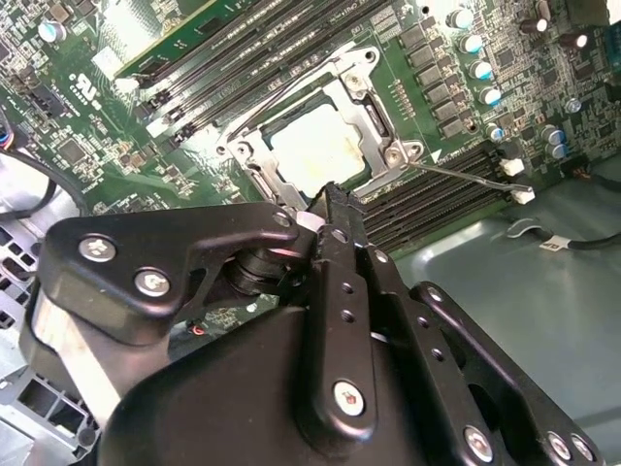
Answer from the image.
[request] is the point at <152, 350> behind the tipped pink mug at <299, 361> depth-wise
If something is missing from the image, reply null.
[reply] null
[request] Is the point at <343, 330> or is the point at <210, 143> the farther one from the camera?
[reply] point at <210, 143>
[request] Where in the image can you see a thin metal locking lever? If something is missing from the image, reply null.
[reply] <464, 176>
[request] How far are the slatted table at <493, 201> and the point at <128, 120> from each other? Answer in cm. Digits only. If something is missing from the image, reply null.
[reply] null
